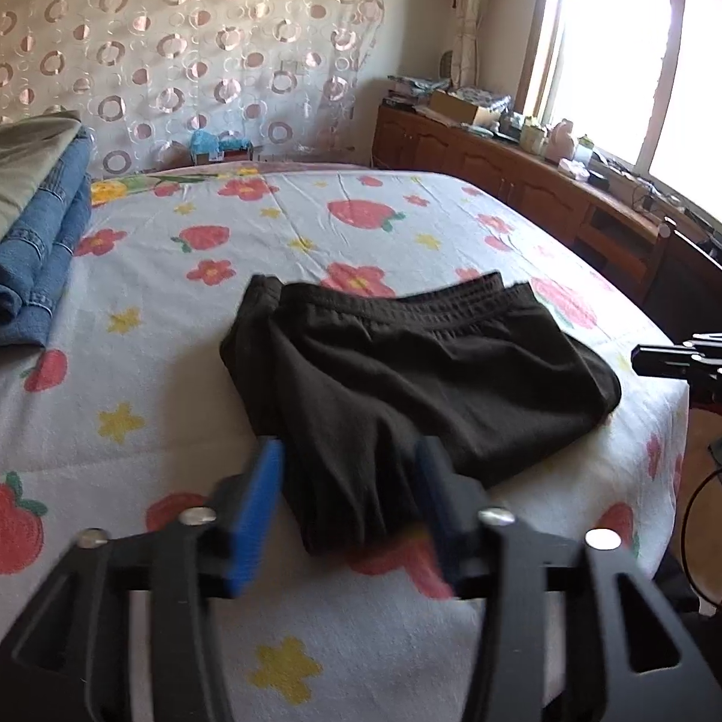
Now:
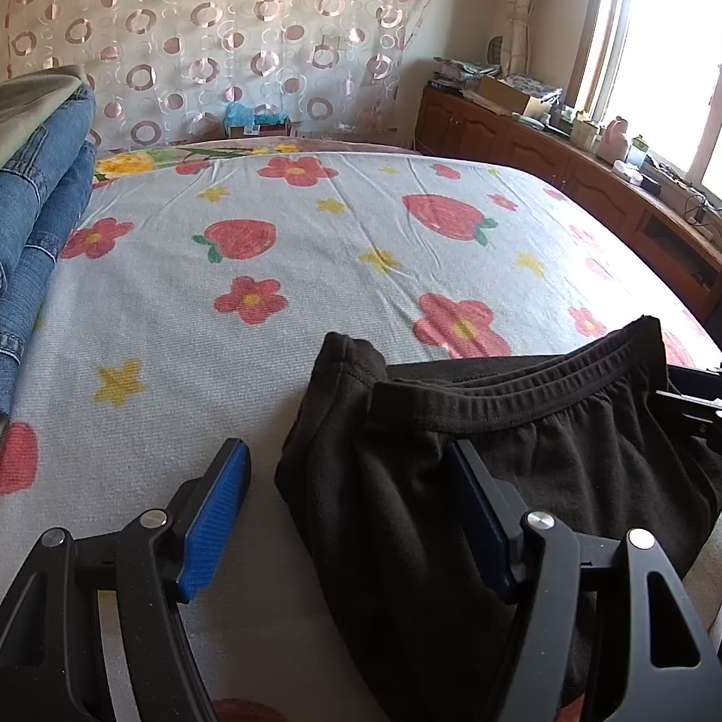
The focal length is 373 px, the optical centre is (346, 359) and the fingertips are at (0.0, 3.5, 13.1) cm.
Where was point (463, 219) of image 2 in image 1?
[375, 214]
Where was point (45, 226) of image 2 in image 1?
[65, 231]
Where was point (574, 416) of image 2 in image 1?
[441, 336]
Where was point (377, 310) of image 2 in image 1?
[295, 273]
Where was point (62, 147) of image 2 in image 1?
[75, 174]
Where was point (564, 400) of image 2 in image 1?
[431, 326]
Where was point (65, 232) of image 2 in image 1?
[77, 236]
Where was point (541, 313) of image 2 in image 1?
[428, 272]
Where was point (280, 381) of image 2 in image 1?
[227, 312]
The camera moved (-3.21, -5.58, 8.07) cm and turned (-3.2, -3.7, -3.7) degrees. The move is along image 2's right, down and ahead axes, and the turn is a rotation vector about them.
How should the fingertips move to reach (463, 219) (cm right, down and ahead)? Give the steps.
In image 1: (375, 214)
Lens distortion: too large to triangulate
Depth by eye ≈ 28.4 cm
Right of the camera ≈ 9.8 cm
Down from the camera ≈ -11.7 cm
Offset = (right, down, depth) − fingertips = (9.8, -11.7, 28.4) − (0.0, 3.5, 13.1) = (9.8, -15.2, 15.3) cm
Would the fingertips close on that exact spot? no
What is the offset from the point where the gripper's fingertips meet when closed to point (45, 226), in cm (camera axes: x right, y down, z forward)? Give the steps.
In image 1: (65, 231)
Lens distortion: too large to triangulate
Depth by eye ≈ 15.6 cm
Right of the camera ≈ -17.9 cm
Down from the camera ≈ -7.9 cm
Offset = (right, down, depth) − fingertips = (-17.9, -7.9, 15.6) − (0.0, 3.5, 13.1) = (-17.9, -11.4, 2.5) cm
Would the fingertips close on that exact spot? no
